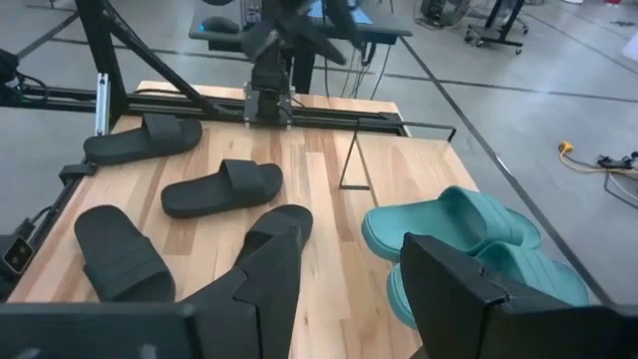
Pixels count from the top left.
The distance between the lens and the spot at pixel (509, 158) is two thousand five hundred fifty-six millimetres.
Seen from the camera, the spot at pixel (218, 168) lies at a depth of seven hundred fifteen millimetres.
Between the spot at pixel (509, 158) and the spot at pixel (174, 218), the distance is two thousand six hundred fifty-seven millimetres.
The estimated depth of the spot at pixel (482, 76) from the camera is three thousand six hundred ninety millimetres.
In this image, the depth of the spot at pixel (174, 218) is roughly five hundred ninety-eight millimetres.
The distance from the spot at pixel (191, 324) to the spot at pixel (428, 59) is four thousand two hundred seventy-six millimetres.
